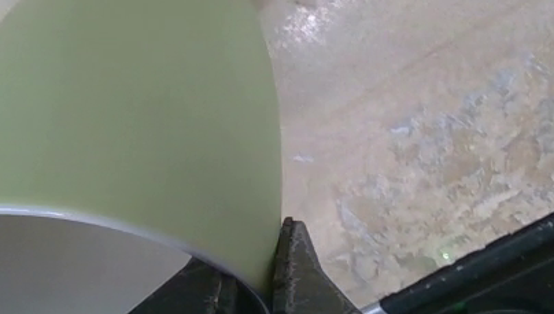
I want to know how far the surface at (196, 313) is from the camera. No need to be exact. 9 cm
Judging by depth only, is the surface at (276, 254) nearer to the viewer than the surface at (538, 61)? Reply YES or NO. YES
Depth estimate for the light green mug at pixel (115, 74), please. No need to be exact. 11 cm
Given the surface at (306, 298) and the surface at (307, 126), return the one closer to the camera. The surface at (306, 298)
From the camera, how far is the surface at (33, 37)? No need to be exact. 12 cm
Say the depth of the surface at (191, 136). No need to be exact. 11 cm
